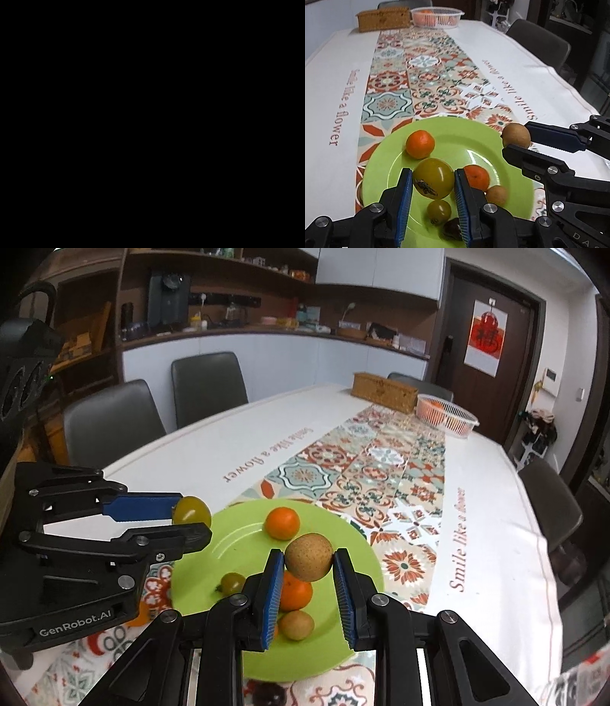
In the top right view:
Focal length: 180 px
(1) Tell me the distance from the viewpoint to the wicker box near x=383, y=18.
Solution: 28.4 in from the camera.
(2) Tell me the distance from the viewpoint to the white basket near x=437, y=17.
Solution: 29.6 in from the camera.
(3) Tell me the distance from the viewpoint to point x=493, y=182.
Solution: 9.5 in from the camera.
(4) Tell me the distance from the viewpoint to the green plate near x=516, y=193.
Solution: 8.7 in from the camera.
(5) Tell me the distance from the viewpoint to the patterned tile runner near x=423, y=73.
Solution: 17.5 in from the camera.
